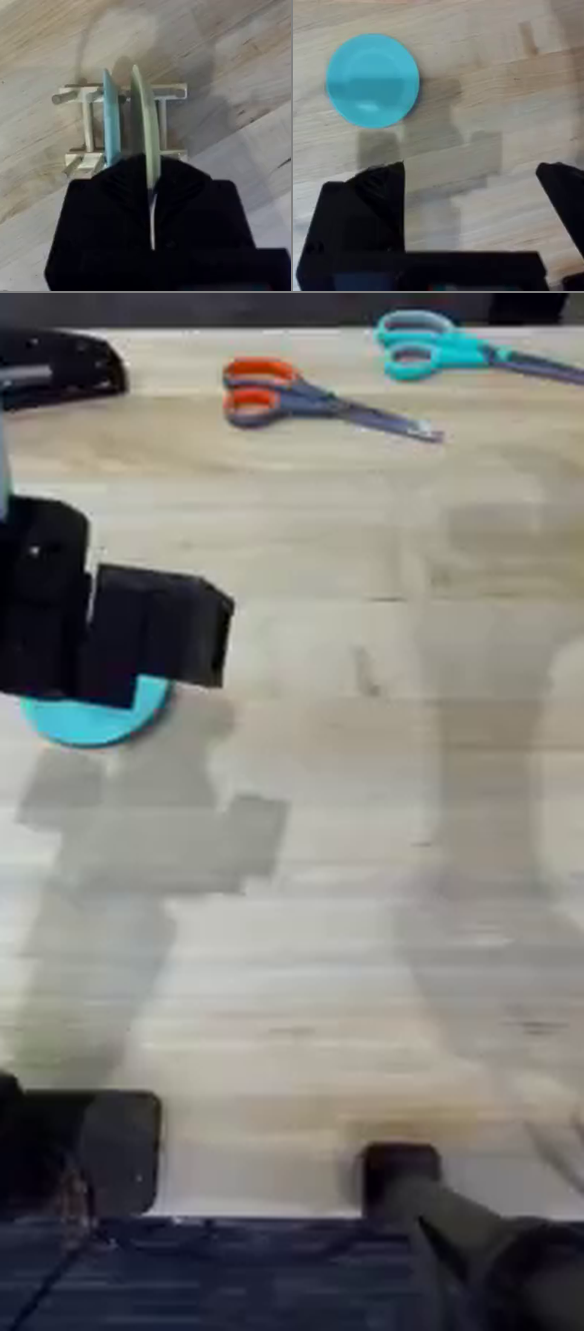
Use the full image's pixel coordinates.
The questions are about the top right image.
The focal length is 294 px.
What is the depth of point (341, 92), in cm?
36.8
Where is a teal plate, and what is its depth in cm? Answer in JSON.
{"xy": [372, 79], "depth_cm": 37.0}
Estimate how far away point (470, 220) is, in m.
0.408
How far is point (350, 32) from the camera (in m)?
0.366
